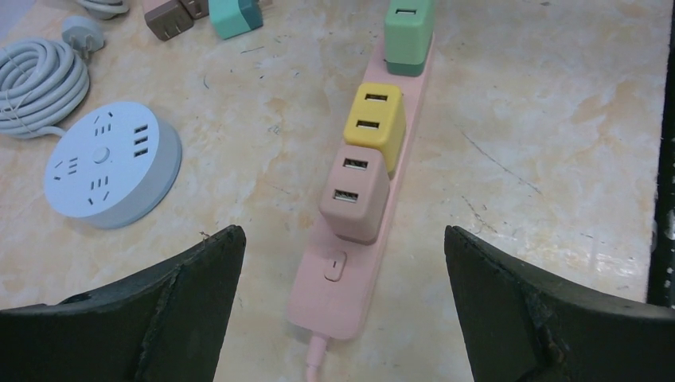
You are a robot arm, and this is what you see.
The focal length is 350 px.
the depth move for the green plug near (235, 15) to reach the pink socket strip near (329, 302), relative to the camera, is closer
To sit at the horizontal centre of the frame, the green plug near (235, 15) should move right.
The pink socket strip near (329, 302) is the target; the vertical direction the green plug near (235, 15) needs to travel in the image is down.
